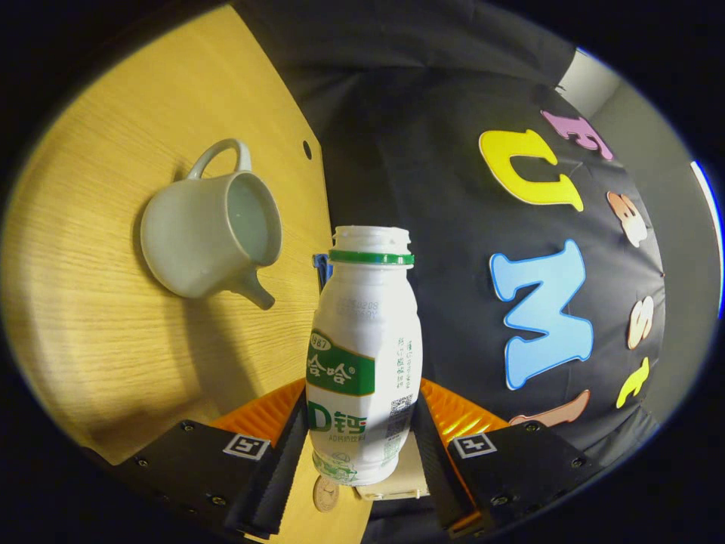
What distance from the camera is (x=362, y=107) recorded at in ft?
1.714

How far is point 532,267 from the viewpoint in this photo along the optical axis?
440 mm

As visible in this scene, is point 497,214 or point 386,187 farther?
point 386,187

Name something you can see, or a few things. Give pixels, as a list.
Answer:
- light wooden table (101, 317)

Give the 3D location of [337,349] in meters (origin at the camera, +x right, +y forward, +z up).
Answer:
(-0.010, 0.088, -0.034)

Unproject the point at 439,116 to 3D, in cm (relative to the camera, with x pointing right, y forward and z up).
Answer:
(22.0, 52.3, 49.9)

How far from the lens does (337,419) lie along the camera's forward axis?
91mm

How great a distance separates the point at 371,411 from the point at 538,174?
0.708m

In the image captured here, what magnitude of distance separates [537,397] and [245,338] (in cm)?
64.6

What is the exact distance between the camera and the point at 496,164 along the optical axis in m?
0.489

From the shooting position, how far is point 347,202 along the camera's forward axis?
0.565 metres

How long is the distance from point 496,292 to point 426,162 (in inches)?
15.16

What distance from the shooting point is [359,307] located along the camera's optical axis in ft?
0.303

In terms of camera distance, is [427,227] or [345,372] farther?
[427,227]

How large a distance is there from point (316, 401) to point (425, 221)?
1.590 ft

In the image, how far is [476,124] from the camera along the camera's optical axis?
512mm

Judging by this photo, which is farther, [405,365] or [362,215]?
[362,215]

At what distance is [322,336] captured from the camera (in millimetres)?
93
